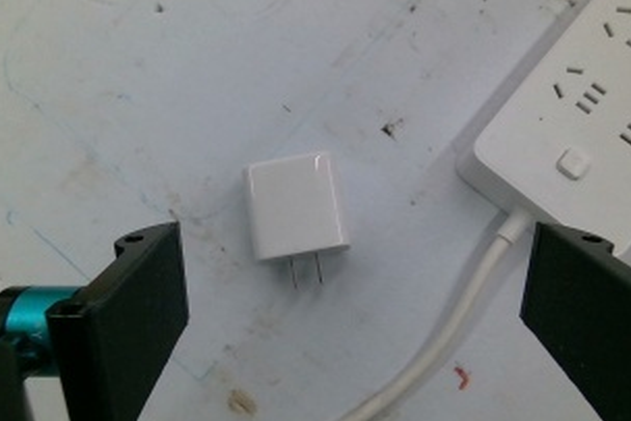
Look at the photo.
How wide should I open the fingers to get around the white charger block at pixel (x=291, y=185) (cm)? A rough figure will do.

4

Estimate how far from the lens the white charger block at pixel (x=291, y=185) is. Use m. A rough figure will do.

0.22

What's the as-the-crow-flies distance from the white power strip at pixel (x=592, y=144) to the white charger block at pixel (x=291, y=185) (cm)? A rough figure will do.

15

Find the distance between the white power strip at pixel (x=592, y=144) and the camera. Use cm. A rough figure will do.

21

